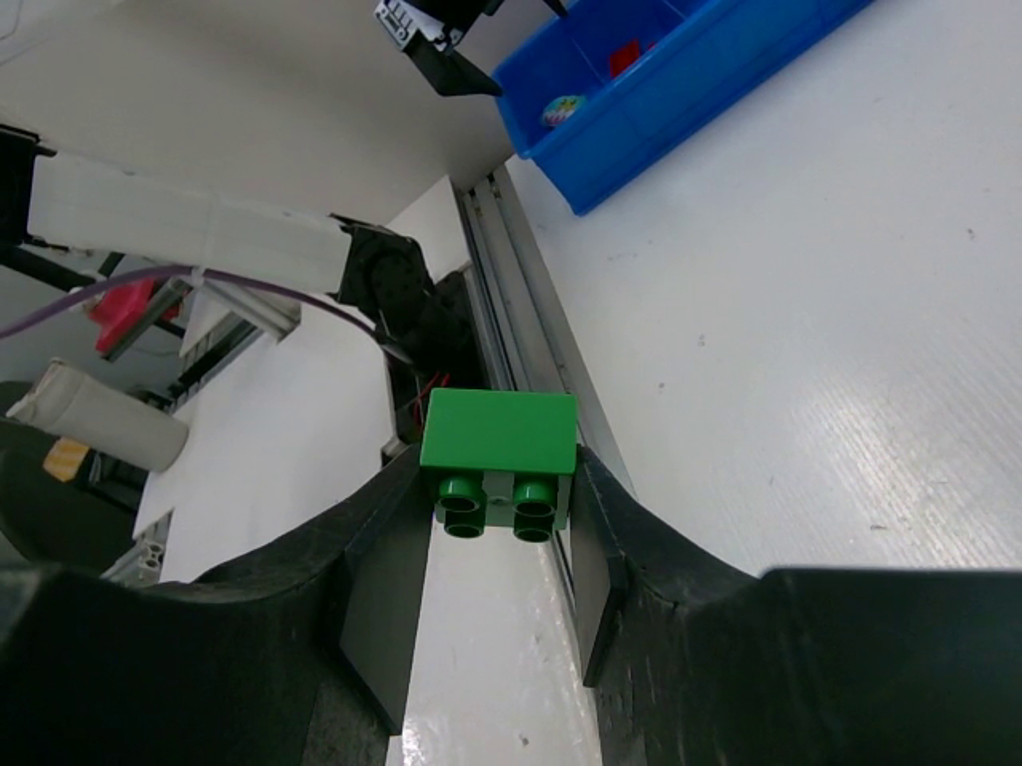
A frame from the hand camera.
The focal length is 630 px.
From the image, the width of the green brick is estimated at 31 mm.
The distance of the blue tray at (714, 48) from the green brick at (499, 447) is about 477 mm.
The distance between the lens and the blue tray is 487 mm.
